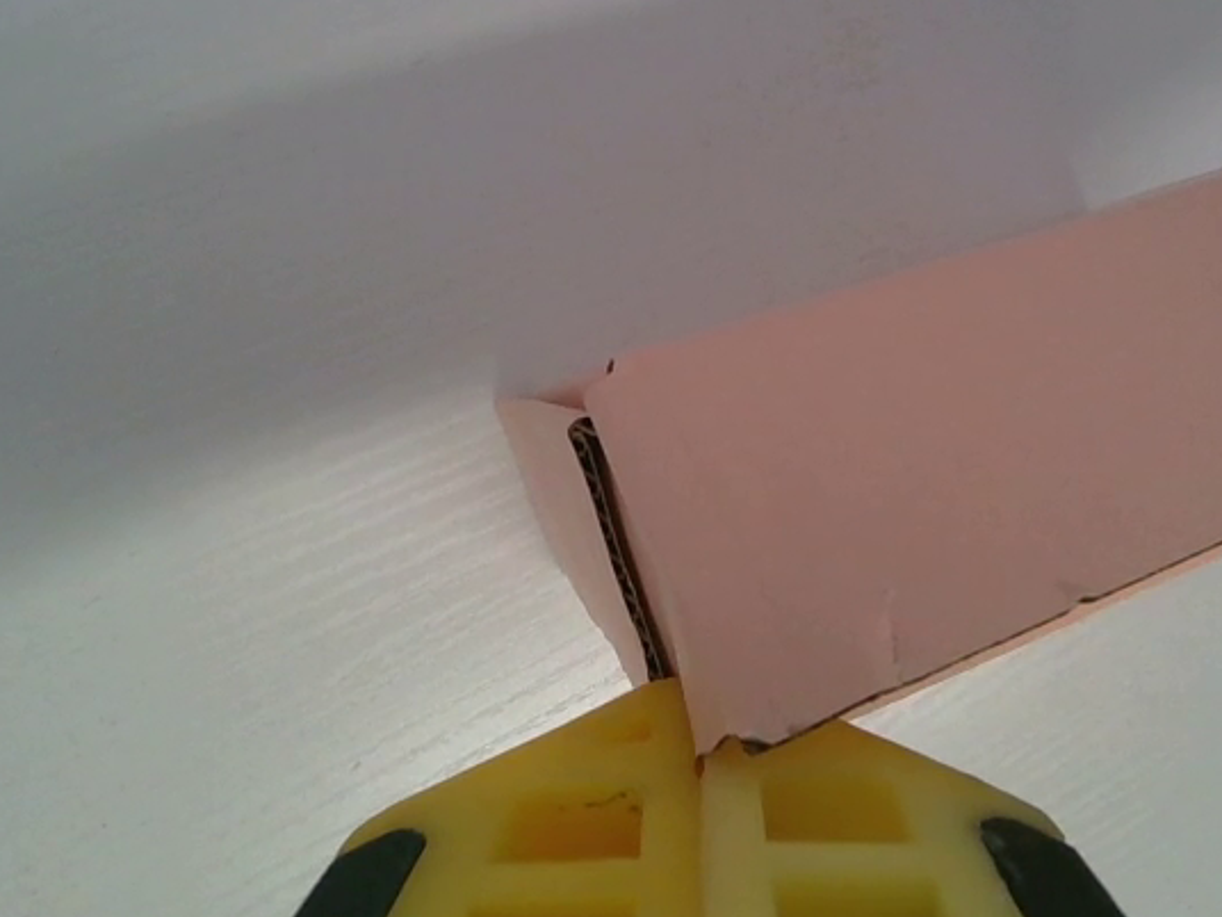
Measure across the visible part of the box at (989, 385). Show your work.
Actual span ≈ 4.1 cm
Endpoints: (951, 259), (1061, 619)
Apparent span = sqrt((1061 - 951)^2 + (619 - 259)^2) = 376 px
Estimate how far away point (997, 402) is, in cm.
9.5
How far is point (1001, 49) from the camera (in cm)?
20.9
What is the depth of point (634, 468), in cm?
8.4
